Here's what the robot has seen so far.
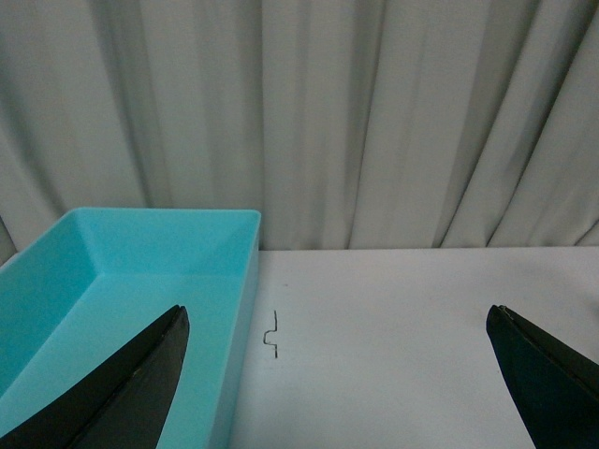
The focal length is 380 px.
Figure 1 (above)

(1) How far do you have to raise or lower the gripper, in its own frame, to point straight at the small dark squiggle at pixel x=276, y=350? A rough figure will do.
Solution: 10 inches down
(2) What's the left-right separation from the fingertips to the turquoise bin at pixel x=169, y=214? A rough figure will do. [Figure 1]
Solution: 6 inches left
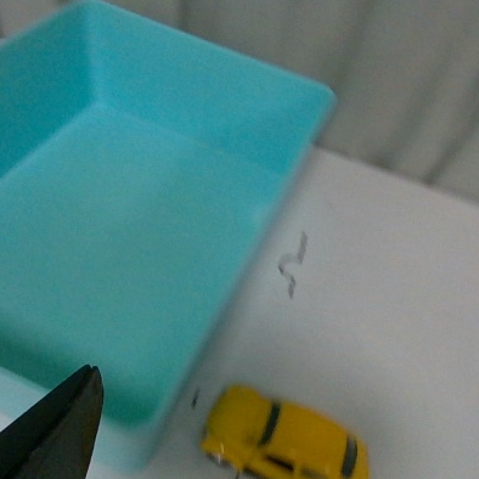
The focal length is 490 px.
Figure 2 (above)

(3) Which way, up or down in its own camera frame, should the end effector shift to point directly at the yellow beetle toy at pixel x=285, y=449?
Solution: Down
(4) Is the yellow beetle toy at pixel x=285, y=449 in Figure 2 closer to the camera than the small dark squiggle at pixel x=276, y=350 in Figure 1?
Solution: Yes
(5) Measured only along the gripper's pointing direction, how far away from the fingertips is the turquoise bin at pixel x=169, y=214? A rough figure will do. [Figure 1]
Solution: 13 inches
